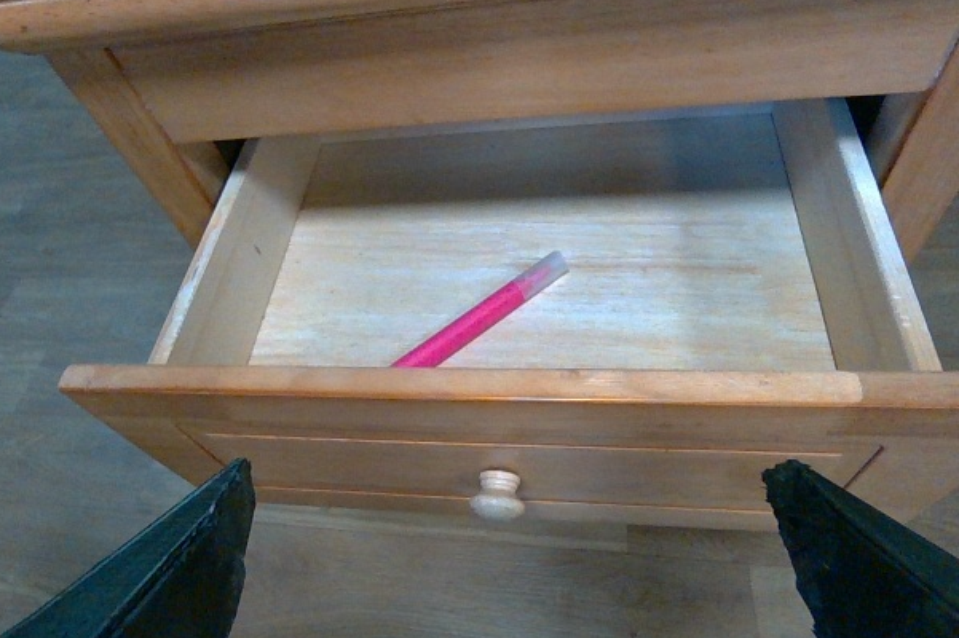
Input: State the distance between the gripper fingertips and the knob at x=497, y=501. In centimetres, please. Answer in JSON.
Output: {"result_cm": 18.6}
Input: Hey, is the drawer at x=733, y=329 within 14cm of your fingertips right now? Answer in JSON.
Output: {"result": false}
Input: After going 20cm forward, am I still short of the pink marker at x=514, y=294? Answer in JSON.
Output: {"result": true}
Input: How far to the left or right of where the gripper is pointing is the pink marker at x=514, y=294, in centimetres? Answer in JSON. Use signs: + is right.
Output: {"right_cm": 3.0}
